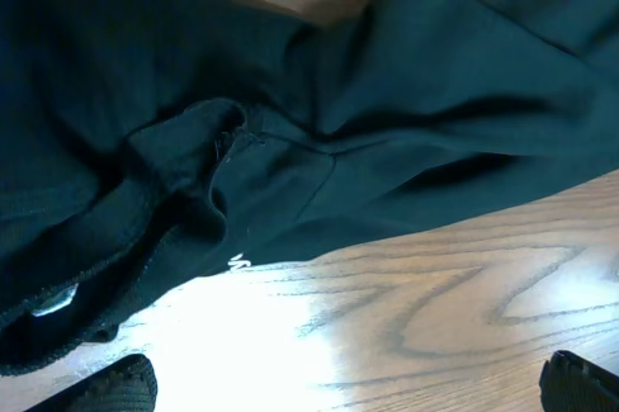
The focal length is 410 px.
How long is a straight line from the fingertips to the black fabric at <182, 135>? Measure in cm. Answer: 13.1
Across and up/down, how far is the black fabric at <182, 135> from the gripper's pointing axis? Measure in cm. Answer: left by 7.1, up by 3.1
